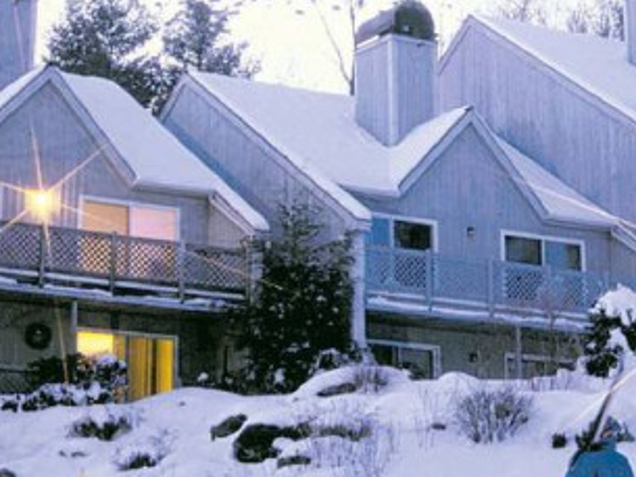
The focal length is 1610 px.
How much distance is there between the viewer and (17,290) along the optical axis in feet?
105

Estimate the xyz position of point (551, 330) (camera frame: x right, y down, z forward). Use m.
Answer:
(5.24, 2.06, 35.86)

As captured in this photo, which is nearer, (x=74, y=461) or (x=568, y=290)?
(x=74, y=461)

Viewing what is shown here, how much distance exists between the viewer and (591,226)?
126 ft

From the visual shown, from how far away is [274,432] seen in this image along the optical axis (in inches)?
928

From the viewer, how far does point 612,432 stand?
12608mm

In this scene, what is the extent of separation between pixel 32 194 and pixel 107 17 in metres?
20.3

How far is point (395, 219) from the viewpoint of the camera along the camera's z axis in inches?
1437

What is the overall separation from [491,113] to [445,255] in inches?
328

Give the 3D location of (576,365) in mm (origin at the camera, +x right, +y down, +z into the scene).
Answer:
(5108, 2519, 31497)

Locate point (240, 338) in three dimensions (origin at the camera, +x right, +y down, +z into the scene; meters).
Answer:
(-1.58, 2.08, 33.71)

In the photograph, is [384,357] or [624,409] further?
[384,357]

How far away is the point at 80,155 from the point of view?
35.1m

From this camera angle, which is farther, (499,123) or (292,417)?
(499,123)

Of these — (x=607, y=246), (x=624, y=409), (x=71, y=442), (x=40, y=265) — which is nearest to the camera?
(x=624, y=409)

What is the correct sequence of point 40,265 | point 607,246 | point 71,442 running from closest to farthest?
point 71,442 < point 40,265 < point 607,246

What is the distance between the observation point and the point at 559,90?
133ft

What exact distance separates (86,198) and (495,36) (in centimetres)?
1323

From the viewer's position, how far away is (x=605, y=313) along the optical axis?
1145 inches

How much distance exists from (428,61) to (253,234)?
26.2 ft

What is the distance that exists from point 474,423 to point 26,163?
15312 millimetres

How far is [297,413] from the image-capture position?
23.9 meters

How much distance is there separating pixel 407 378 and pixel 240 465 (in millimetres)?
4750
